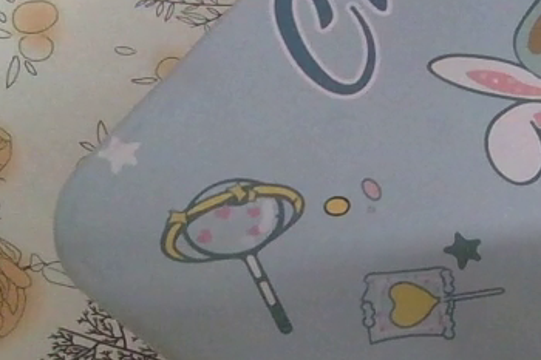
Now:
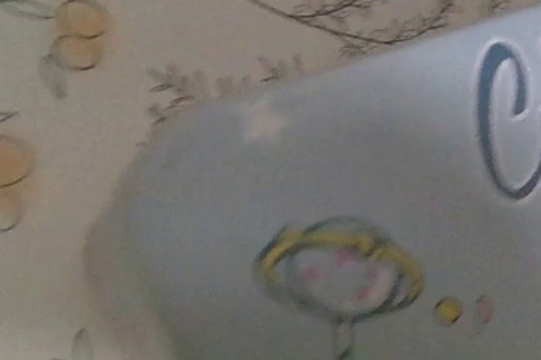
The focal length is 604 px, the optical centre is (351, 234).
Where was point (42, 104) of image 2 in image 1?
out of view
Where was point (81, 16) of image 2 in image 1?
out of view
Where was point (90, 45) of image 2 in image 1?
out of view
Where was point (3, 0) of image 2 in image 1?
out of view
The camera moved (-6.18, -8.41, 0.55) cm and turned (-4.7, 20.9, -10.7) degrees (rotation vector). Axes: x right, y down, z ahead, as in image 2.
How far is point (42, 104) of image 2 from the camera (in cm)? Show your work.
Same point in image 1: out of view, so can't triangulate
Depth by eye ≈ 12.8 cm
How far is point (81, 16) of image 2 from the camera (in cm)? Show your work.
Same point in image 1: out of view, so can't triangulate
Depth by eye ≈ 13.3 cm
